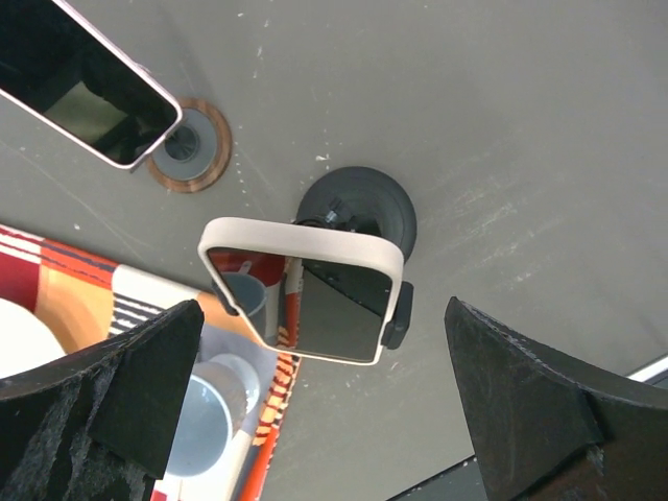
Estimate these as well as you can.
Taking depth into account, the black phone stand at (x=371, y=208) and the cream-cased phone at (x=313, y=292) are 199 millimetres apart.
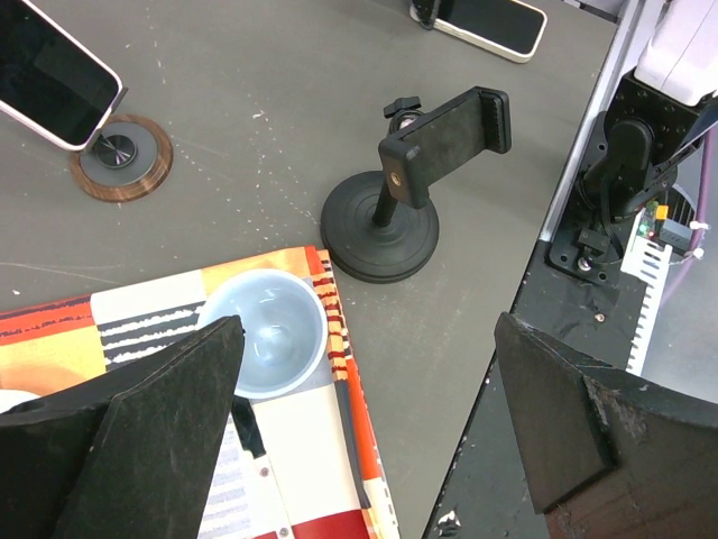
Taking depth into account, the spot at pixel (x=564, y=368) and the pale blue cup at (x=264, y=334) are 296 millimetres apart.
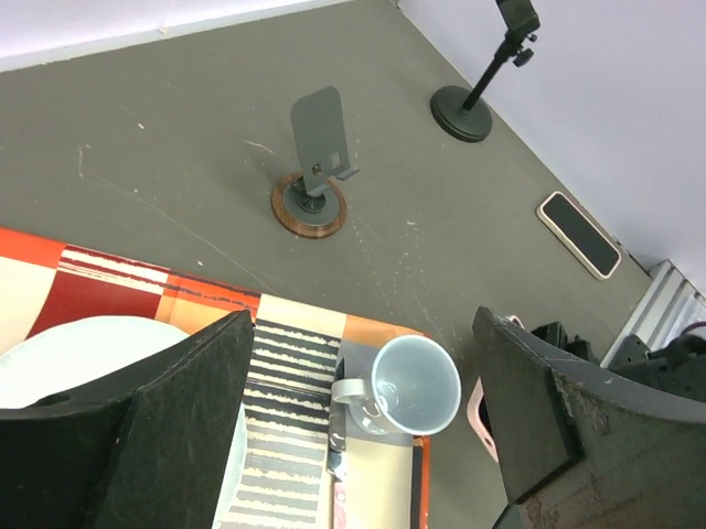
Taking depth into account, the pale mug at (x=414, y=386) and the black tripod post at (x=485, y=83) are 484 millimetres apart.
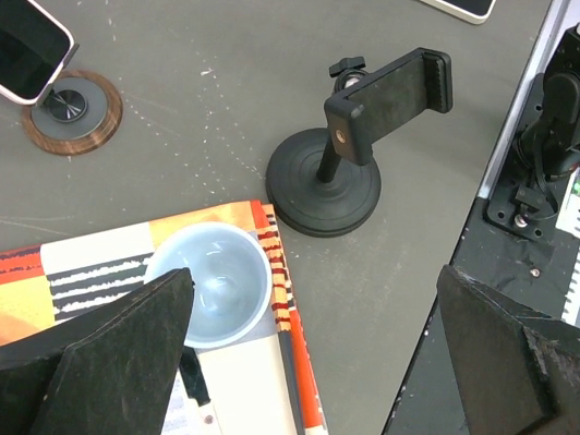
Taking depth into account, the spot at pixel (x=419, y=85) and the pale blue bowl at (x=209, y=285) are 230 millimetres apart.
